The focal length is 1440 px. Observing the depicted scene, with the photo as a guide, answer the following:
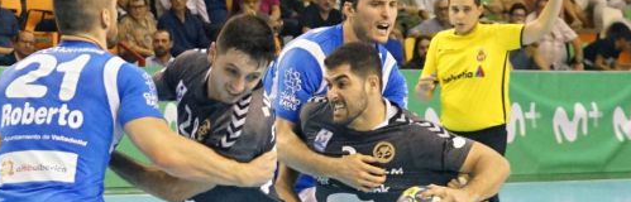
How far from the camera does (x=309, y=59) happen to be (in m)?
6.89

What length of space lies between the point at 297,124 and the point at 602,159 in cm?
1245

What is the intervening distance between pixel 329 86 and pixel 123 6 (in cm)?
1166

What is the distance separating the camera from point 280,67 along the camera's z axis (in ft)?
22.8

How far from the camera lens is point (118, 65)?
14.9 feet

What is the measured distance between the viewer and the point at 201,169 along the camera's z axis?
461 cm

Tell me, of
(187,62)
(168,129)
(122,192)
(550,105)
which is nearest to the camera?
(168,129)

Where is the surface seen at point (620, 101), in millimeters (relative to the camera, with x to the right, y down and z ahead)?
(3899, 8, 18557)

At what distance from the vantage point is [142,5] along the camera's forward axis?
1703 centimetres

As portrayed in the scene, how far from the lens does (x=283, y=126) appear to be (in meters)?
6.67

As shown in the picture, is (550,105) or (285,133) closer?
(285,133)

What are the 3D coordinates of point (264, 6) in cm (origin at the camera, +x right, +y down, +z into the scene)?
(-65, -122, 1867)

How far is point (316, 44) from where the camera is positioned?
6.98m

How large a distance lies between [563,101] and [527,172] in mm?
1038

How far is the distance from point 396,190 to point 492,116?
13.6 ft

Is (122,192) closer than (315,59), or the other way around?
(315,59)

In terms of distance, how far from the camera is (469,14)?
10.3 metres

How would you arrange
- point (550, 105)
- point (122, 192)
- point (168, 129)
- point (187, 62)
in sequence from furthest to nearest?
point (550, 105)
point (122, 192)
point (187, 62)
point (168, 129)

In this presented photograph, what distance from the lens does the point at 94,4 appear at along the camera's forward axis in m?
4.58

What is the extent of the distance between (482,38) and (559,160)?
8.06 m

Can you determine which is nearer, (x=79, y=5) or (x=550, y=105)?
(x=79, y=5)

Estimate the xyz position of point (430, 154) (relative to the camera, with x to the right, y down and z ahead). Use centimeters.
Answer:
(48, 22, 605)

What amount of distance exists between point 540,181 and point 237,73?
1209cm
